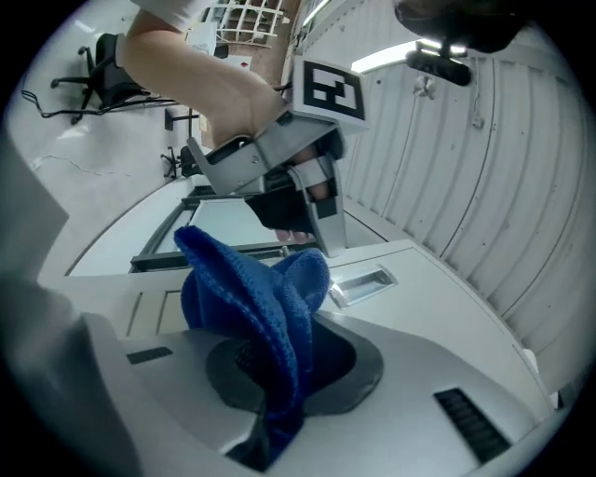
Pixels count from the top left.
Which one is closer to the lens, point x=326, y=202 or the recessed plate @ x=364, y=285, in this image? Point x=326, y=202
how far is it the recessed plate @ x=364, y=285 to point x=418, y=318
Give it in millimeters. 87 mm
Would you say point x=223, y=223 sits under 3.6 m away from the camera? Yes
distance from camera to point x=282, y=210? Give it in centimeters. 15.2 cm
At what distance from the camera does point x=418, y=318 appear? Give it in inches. 5.2 in
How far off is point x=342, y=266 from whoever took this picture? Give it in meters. 0.186 m
